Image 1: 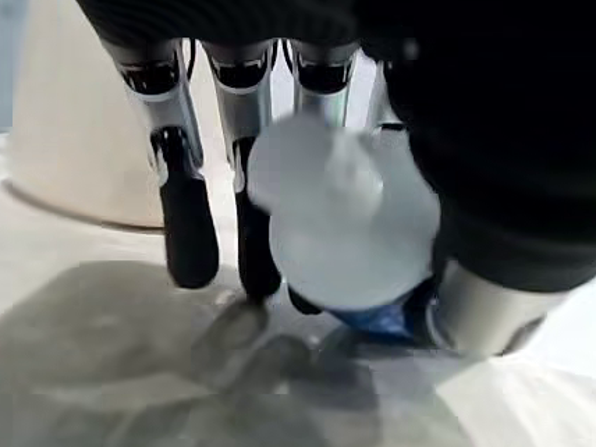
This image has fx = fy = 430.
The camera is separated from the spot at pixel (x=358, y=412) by 13.8 cm.
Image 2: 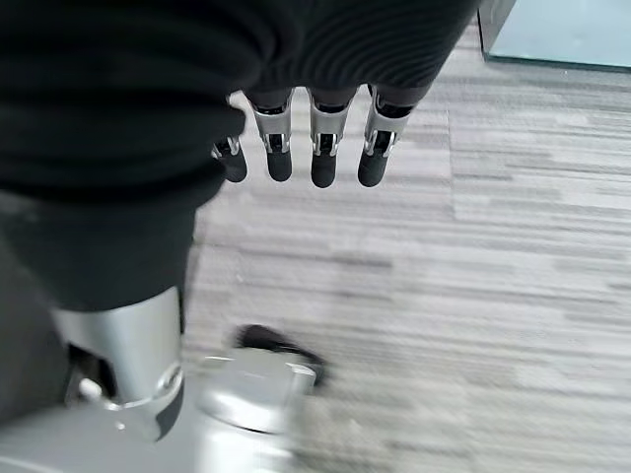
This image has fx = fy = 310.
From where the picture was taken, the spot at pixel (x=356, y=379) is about 56.4 cm away.
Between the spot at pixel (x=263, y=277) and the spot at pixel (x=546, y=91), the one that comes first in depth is the spot at pixel (x=263, y=277).
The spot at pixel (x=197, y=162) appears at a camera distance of 6.6 cm.
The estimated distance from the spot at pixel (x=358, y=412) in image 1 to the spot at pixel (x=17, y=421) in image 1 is 9.3 cm.
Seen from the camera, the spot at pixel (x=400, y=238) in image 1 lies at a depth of 10.2 cm.
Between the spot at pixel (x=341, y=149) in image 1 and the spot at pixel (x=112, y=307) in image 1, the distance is 10.7 cm.
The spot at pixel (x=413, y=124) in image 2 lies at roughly 74.5 cm from the camera.
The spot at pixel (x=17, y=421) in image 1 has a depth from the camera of 10.1 cm.
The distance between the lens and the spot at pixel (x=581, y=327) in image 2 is 56.0 cm.
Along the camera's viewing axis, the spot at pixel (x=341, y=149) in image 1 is 10.4 cm out.
